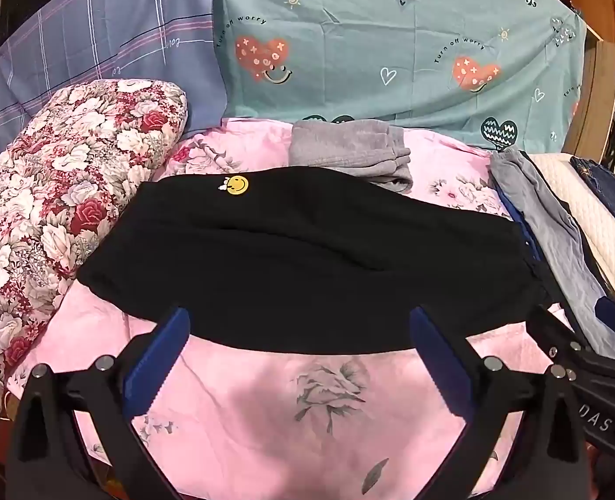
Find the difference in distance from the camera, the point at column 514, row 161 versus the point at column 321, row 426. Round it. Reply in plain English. Roughly 30 centimeters farther from the camera.
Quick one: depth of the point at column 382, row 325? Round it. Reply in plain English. Estimated at 31 centimeters.
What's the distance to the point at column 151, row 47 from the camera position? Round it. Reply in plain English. 51 centimeters from the camera.
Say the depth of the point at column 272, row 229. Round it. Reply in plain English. Roughly 39 centimeters.
